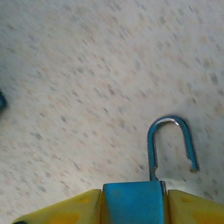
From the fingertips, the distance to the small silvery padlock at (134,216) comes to 0.014 metres.
